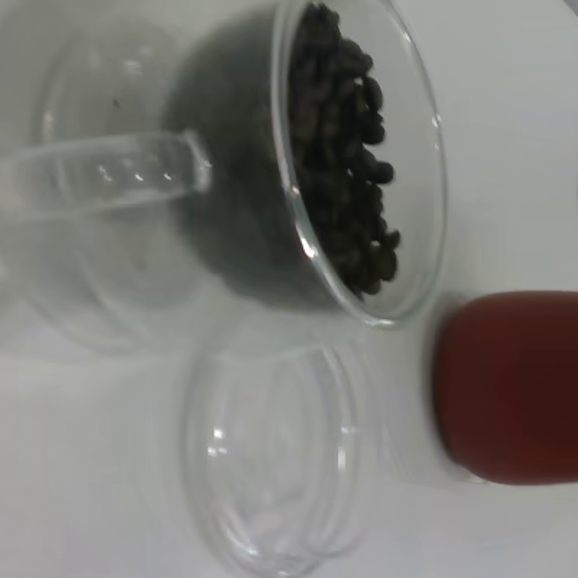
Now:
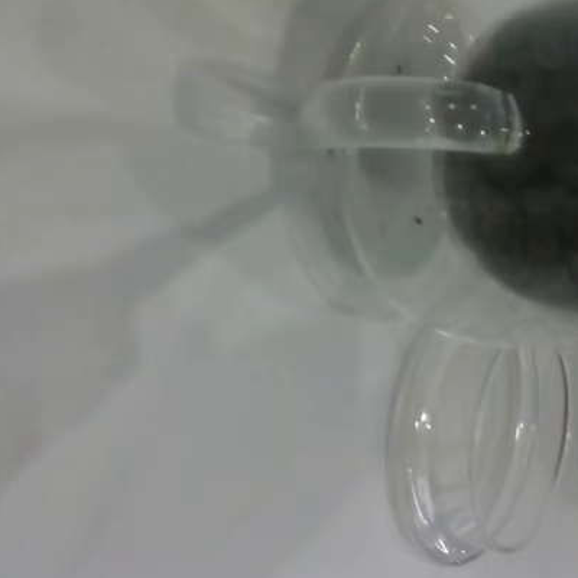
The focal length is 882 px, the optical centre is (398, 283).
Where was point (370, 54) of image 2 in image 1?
[80, 95]
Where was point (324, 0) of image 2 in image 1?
[11, 52]
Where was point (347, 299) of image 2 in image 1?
[108, 344]
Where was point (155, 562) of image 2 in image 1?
out of view
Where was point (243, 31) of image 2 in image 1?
out of view
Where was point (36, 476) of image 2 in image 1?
out of view
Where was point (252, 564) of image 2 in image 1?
out of view
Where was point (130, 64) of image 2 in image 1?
out of view
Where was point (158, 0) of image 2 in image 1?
out of view
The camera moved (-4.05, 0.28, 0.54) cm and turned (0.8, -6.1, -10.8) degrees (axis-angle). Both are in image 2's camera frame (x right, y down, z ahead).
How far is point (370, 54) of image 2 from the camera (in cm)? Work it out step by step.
Match in image 1: (80, 95)
Lens distortion: small
Without the rotation = (80, 95) rotated by (-0.8, 6.1, 10.8) degrees = (221, 67)
Parallax in x = 221 - 370 = -149 px
Pixels from centre = 221 - 398 = -177 px
Depth = (focal length * move right - pixels from centre * move ahead) / parallax = (882 * (-4.05) - (-177) * 0.54) / (-149) = (-3572.1 - (-95.58)) / (-149) = -3476.52 / (-149) = 23.3 cm
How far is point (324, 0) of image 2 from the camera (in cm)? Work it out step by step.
Match in image 1: (11, 52)
Lens distortion: small
Without the rotation = (11, 52) rotated by (-0.8, 6.1, 10.8) degrees = (165, 16)
Parallax in x = 165 - 324 = -159 px
Pixels from centre = 165 - 398 = -233 px
Depth = (focal length * move right - pixels from centre * move ahead) / parallax = (882 * (-4.05) - (-233) * 0.54) / (-159) = (-3572.1 - (-125.82)) / (-159) = -3446.28 / (-159) = 21.7 cm
